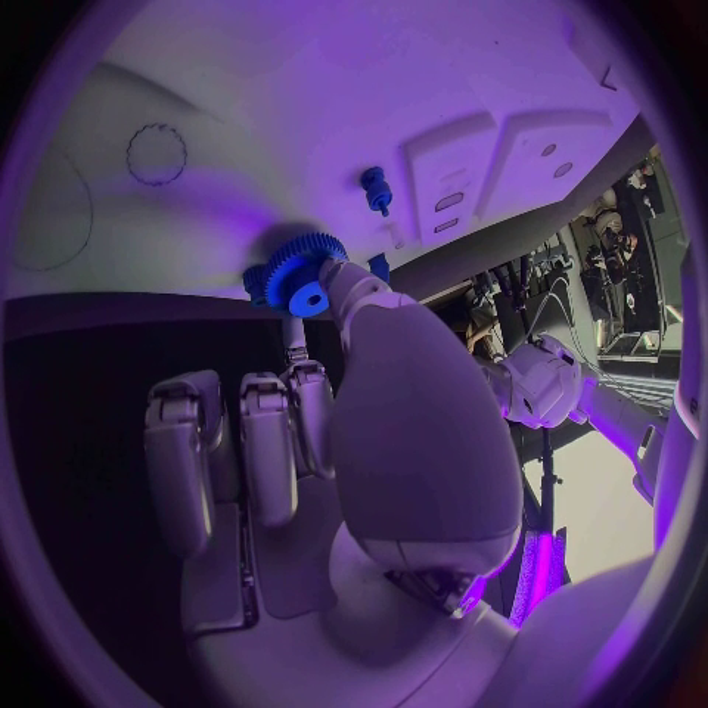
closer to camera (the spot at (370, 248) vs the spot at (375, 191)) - The spot at (375, 191).
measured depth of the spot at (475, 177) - 10.2 cm.
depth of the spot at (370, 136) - 7.1 cm.
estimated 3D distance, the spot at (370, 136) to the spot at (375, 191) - 2.6 cm.
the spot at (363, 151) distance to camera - 7.9 cm.
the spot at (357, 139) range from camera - 7.1 cm.
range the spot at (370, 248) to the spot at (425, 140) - 11.1 cm.
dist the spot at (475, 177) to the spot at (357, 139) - 9.3 cm.
